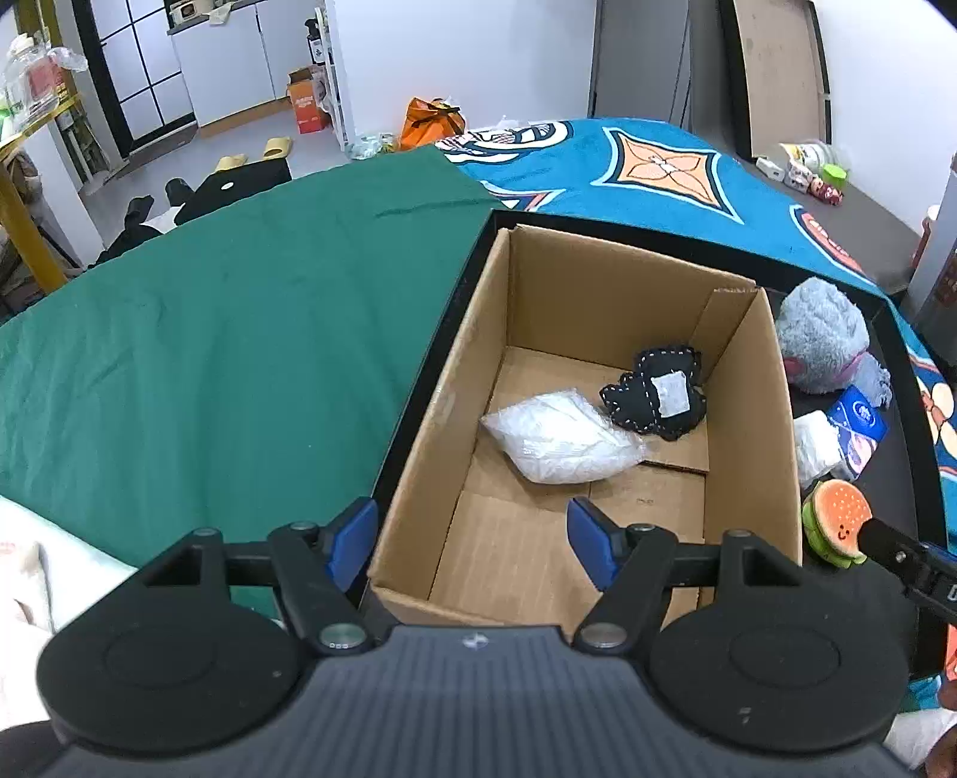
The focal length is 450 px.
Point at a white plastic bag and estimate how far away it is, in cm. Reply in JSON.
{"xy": [556, 438], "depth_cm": 19.9}
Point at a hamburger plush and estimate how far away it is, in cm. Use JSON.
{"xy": [835, 511], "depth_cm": 18.7}
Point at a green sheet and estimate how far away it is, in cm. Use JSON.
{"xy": [227, 376], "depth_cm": 30.5}
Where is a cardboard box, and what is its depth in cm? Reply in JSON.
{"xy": [304, 87], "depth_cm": 144.4}
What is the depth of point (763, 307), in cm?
19.0
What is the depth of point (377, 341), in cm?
31.4
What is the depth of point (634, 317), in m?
0.24
